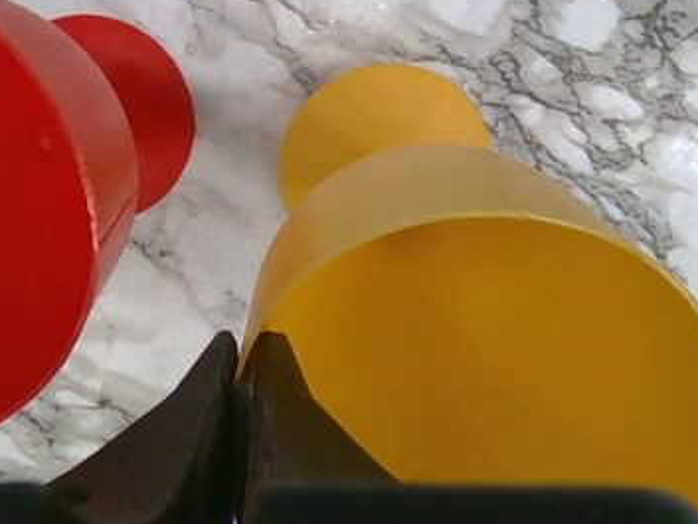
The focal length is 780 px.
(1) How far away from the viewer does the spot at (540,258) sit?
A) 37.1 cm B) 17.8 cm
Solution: B
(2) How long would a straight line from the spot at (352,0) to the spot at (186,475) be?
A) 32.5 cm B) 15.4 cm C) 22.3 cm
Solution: C
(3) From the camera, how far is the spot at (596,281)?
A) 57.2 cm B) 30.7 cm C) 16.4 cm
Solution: C
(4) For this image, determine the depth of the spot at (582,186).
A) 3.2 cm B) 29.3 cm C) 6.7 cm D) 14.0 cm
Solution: B
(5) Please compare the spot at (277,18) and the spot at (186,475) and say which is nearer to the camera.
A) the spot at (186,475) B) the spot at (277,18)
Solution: A
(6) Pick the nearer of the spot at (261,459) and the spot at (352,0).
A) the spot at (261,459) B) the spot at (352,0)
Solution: A
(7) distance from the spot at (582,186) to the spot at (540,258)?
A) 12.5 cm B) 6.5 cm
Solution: A
